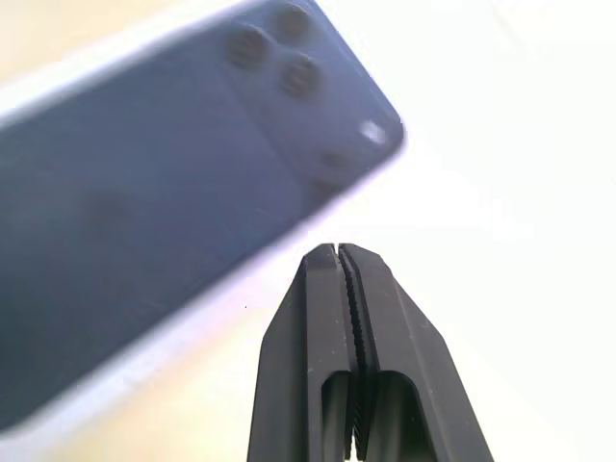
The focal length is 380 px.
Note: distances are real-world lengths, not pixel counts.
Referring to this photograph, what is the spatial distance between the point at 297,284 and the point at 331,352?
19 millimetres

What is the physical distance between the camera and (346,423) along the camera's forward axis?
0.06m

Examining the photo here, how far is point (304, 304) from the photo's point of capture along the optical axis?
0.230 feet

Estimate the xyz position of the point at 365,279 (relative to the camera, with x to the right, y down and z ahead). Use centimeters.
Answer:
(1.2, 1.0, 7.5)

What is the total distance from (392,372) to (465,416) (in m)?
0.01

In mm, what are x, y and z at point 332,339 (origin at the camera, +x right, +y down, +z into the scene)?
(5, 18, 62)

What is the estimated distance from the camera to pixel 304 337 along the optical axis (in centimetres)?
6.4

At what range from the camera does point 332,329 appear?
0.06 metres

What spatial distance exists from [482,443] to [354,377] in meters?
0.02

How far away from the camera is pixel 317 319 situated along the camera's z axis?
66 mm

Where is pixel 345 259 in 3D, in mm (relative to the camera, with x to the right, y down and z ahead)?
(9, 6, 84)

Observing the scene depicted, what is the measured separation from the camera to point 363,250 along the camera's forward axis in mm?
86

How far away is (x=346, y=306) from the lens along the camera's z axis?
0.07 m

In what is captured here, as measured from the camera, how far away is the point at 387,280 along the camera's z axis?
0.08 metres

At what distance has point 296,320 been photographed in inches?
2.70
